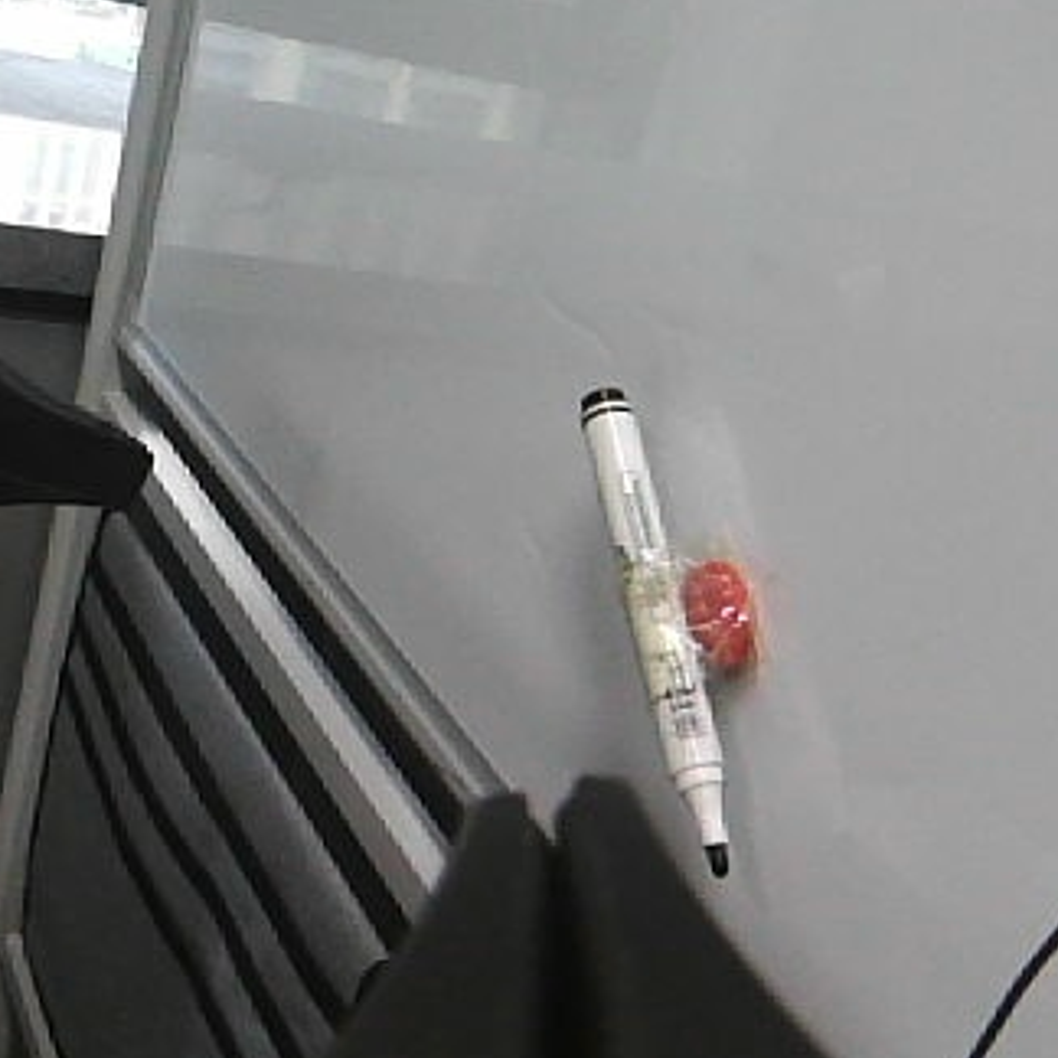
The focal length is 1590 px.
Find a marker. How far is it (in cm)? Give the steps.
Location: (671, 667)
Edge pixels: (602, 389), (724, 877)
Apparent size = sqrt((724 - 602)^2 + (877 - 389)^2) = 503 px
Real size ≈ 13.4 cm
Distance = focal length * real size / apparent size = 1590 * 13.4 / 503 = 42.4 cm
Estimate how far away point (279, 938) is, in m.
0.655
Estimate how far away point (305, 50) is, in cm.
69.7
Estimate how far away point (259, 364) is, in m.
0.731
